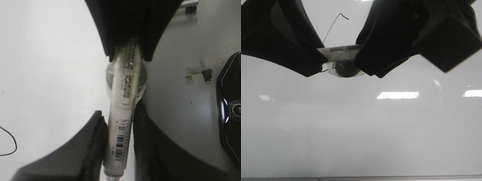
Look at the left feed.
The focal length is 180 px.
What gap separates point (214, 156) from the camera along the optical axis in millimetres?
894

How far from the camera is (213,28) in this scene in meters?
1.037

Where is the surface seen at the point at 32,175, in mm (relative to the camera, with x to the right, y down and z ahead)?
(-24, 26, 51)

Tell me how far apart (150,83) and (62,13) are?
2.759 feet

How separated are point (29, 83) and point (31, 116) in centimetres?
5.0

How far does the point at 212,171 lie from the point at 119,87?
0.060 metres

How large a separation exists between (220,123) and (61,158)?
3.180 ft

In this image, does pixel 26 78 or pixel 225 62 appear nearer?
pixel 26 78

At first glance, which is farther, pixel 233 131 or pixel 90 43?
pixel 233 131

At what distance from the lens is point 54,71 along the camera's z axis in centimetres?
30.7

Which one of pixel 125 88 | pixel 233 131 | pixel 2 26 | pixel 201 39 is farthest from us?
pixel 201 39

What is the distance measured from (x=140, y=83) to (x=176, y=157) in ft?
0.160

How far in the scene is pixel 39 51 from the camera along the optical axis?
303mm

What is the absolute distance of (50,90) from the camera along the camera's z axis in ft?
0.986

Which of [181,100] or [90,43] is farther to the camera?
[181,100]

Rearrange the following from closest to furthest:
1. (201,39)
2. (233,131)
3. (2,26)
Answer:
(2,26) → (233,131) → (201,39)

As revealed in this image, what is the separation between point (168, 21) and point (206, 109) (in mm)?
976

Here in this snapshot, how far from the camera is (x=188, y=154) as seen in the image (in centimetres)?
7.8

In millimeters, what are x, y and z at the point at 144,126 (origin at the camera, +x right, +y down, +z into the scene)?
(13, 24, 100)

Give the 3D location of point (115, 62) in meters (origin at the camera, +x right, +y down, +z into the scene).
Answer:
(-0.003, -0.012, 0.111)

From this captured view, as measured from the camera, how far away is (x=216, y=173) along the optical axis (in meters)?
0.062

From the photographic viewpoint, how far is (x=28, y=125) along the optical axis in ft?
0.933

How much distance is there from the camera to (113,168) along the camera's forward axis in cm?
10.5
